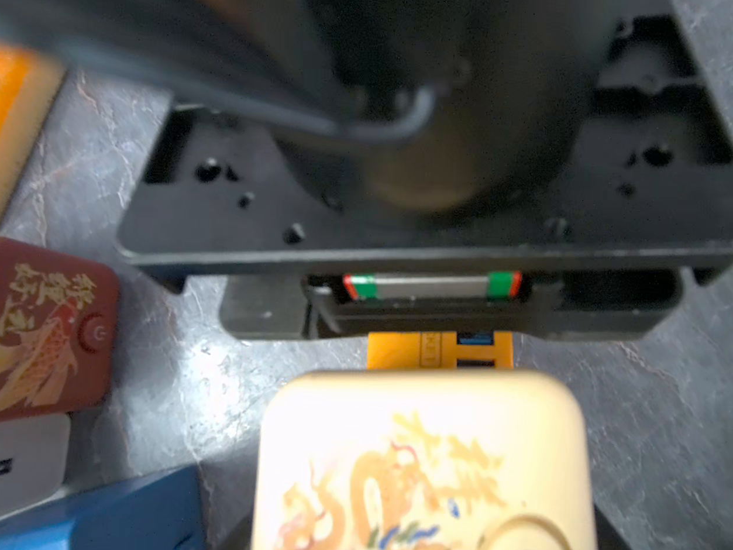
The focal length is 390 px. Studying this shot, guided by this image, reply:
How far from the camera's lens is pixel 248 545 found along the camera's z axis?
0.076 m

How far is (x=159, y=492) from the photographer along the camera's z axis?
14.9 centimetres

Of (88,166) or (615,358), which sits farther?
(88,166)

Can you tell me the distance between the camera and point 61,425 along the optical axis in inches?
6.98

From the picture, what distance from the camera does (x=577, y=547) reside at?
0.056 meters

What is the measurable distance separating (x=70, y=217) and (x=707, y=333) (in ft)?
0.933

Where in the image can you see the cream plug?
[419, 474]

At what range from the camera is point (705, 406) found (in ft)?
0.464

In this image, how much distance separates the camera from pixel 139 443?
0.574ft

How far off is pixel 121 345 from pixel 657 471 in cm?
22.7

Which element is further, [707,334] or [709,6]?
[709,6]

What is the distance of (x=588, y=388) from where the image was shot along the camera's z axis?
15.0cm

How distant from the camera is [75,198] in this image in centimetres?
20.1

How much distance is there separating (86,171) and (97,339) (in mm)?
78

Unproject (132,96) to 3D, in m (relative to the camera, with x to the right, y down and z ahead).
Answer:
(-0.110, -0.080, 0.206)

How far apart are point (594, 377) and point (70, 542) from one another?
0.587 feet

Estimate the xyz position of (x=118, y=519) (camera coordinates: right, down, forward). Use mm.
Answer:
(-75, 71, 131)

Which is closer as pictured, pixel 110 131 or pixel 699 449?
pixel 699 449
